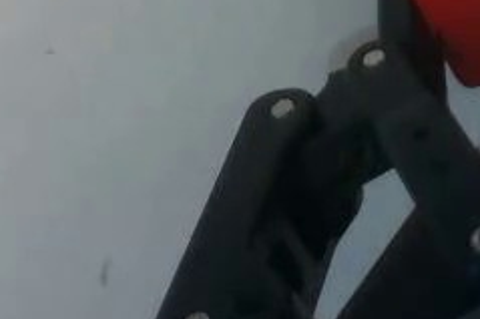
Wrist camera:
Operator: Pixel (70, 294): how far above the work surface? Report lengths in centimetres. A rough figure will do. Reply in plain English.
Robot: It's 0 cm up.
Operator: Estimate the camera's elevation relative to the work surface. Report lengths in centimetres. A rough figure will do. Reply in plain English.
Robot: It's 30 cm up.
